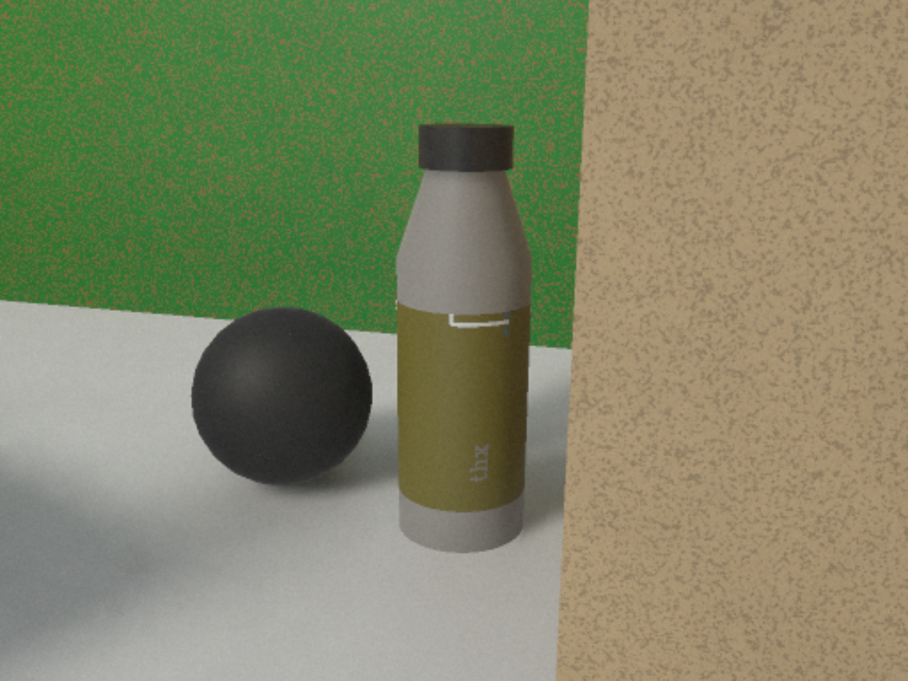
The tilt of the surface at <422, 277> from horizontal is 90 deg.
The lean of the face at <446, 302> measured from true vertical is 0 deg.
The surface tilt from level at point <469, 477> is 90 deg.
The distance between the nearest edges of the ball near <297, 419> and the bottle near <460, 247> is 0.8 inches.
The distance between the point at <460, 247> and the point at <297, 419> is 3.5 inches.
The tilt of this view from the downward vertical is 74 deg.
